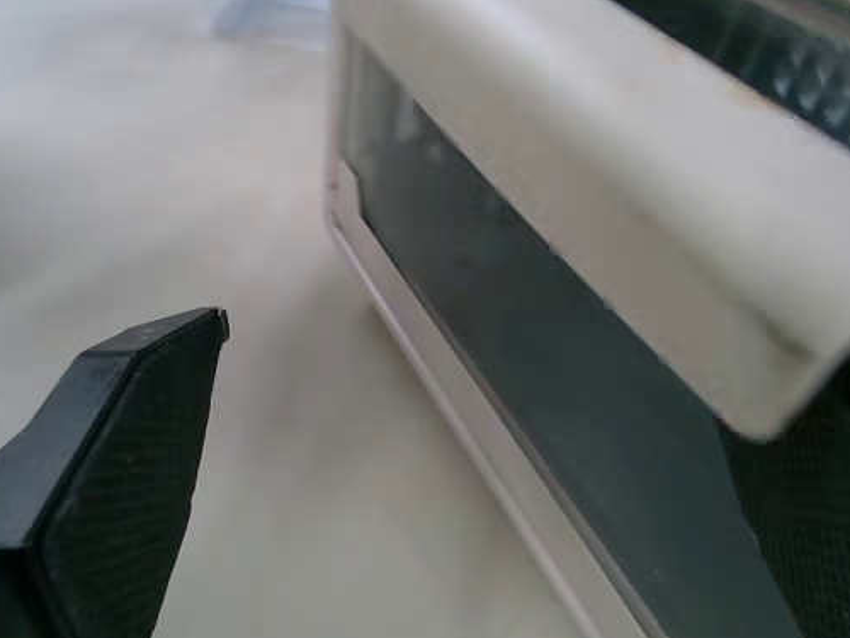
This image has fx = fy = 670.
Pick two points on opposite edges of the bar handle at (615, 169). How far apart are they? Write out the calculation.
Actual size ≈ 3.1 cm
Opposite edges: (562, 256), (689, 51)
Apparent size = sqrt((689 - 562)^2 + (256 - 51)^2) = 241 px
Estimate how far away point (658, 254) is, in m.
0.07
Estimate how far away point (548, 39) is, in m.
0.09
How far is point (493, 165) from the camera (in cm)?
10.0
